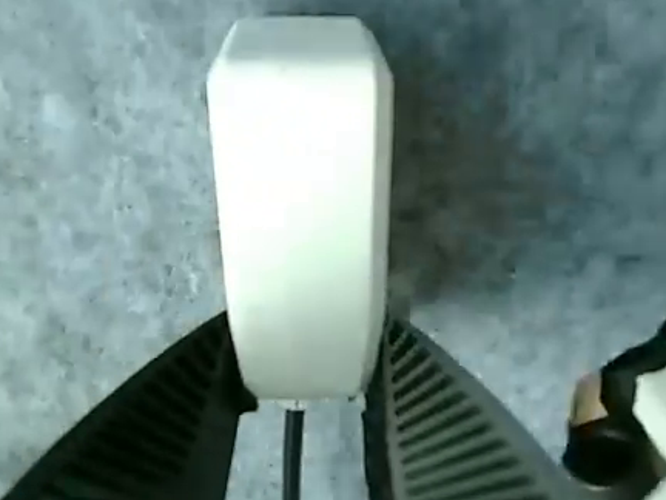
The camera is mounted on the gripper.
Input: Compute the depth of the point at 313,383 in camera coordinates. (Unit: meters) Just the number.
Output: 0.111
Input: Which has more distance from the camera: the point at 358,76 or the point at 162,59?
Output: point at 162,59
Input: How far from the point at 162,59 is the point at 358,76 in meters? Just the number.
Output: 0.041
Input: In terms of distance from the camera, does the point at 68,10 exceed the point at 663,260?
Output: No.
